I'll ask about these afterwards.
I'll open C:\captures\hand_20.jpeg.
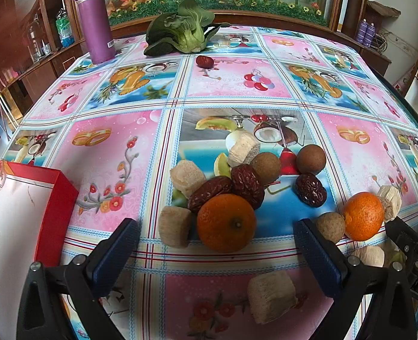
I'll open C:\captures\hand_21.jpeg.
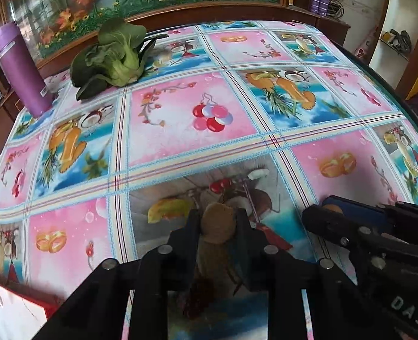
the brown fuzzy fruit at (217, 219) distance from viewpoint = 11 cm.
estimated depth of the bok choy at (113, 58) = 18 cm.
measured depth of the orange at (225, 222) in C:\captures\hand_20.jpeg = 9 cm.
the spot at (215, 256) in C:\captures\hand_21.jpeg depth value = 11 cm.
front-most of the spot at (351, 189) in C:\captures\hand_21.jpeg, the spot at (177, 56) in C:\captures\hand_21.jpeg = The spot at (351, 189) in C:\captures\hand_21.jpeg.
